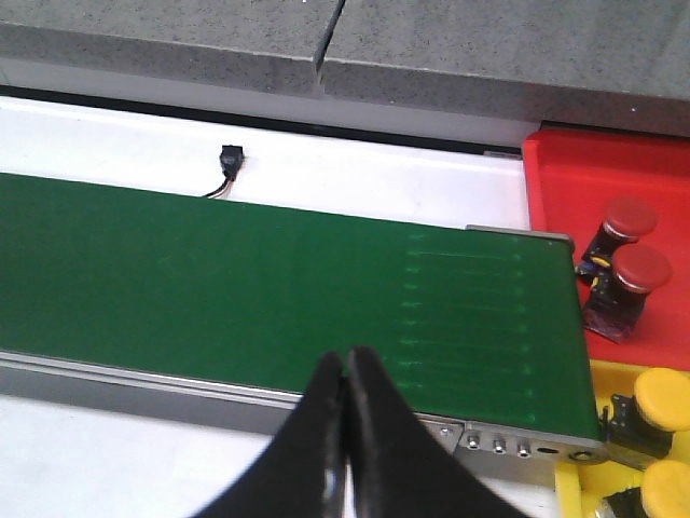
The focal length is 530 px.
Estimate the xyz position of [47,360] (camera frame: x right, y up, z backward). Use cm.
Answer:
(-17.9, -7.0, -32.7)

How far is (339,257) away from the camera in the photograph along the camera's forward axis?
0.379 m

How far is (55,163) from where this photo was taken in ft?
1.785

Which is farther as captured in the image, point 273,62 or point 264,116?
point 264,116

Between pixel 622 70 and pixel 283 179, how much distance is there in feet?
1.091

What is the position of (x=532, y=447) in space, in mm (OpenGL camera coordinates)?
(108, -114, -305)

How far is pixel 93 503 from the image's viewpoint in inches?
13.37

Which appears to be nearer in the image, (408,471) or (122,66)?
(408,471)

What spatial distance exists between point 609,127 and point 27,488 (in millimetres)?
558

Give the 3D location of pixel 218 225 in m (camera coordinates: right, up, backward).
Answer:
(-0.092, 0.016, -0.396)

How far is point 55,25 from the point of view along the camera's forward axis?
1.729ft

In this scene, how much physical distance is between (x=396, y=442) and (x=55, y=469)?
35.9 cm

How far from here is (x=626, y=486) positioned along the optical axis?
0.346m

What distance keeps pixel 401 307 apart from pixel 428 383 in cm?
5.5

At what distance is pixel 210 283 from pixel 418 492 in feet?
1.035

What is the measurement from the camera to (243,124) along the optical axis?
1.933 feet

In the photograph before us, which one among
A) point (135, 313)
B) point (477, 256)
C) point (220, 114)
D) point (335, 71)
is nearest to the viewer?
point (135, 313)

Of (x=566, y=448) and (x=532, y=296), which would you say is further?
(x=532, y=296)

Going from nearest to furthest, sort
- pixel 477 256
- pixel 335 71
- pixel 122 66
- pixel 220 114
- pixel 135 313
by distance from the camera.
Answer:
pixel 135 313 < pixel 477 256 < pixel 335 71 < pixel 122 66 < pixel 220 114

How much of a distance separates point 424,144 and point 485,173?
79mm

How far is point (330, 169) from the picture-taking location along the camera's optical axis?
542 mm

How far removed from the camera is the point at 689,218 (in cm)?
49.7

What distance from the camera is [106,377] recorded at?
12.88 inches
